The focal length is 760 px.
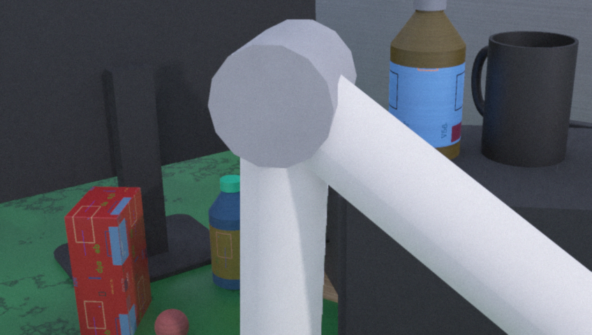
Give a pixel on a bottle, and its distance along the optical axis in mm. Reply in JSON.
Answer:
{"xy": [428, 77], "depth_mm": 686}

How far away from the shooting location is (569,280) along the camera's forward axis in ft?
1.414

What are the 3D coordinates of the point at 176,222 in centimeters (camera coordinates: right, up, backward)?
(-18.5, -8.6, -117.4)

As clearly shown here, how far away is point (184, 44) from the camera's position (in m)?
1.034

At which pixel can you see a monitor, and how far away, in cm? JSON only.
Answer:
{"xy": [120, 100], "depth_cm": 97.7}

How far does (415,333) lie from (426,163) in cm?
26.8

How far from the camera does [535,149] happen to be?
2.272 feet

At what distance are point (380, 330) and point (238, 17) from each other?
1.810 feet

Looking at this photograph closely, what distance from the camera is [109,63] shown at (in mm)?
982

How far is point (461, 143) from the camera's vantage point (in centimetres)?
76.5

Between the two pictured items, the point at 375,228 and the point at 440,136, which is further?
the point at 440,136

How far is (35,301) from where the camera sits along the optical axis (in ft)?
3.224

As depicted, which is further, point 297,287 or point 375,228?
point 375,228

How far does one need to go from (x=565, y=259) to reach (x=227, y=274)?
608 mm

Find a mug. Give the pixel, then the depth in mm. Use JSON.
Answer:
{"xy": [526, 96], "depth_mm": 677}

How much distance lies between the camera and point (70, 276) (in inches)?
40.54

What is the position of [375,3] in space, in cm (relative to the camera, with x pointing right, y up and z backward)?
(15.0, 30.7, -141.8)

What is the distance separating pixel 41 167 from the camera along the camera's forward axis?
0.972 meters

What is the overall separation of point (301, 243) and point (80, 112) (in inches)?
22.05

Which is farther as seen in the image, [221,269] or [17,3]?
[221,269]

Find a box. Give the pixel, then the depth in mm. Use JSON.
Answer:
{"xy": [109, 260], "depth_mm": 858}
